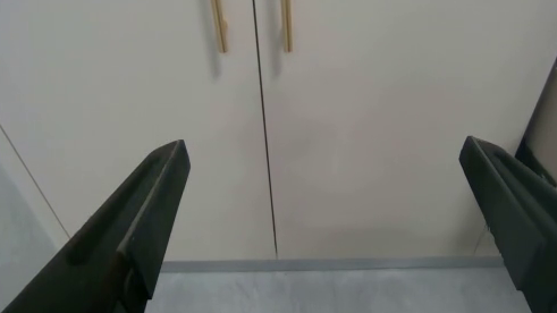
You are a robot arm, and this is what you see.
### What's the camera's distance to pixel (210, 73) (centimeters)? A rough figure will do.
Close to 50 cm.

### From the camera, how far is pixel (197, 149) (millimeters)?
That's 572 mm.

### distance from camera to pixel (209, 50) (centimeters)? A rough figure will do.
48 cm or so.

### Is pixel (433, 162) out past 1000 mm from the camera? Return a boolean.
False

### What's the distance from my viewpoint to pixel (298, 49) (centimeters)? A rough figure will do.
It's roughly 47 cm from the lens.

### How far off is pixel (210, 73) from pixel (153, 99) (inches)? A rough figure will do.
It's about 4 in.

